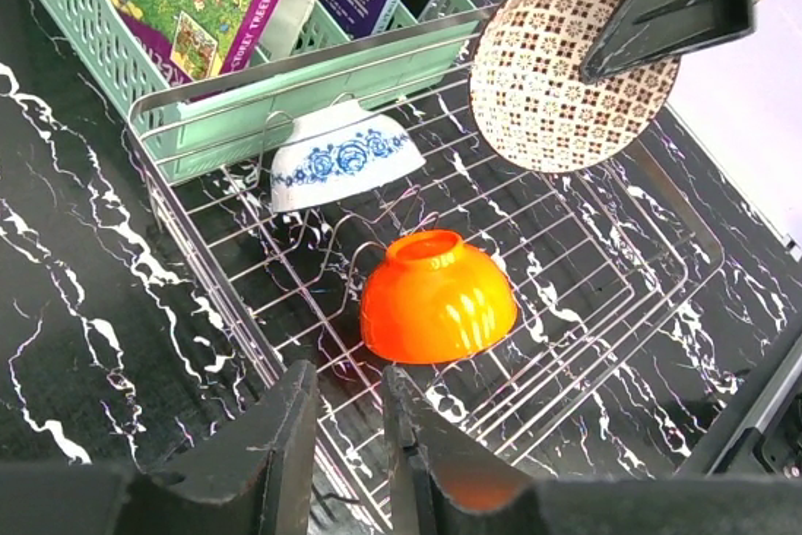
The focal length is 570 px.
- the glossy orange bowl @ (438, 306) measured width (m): 0.10
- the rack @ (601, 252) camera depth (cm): 60
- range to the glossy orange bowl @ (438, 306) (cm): 37
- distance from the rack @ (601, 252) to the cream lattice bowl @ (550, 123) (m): 0.30
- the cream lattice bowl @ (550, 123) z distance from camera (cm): 34
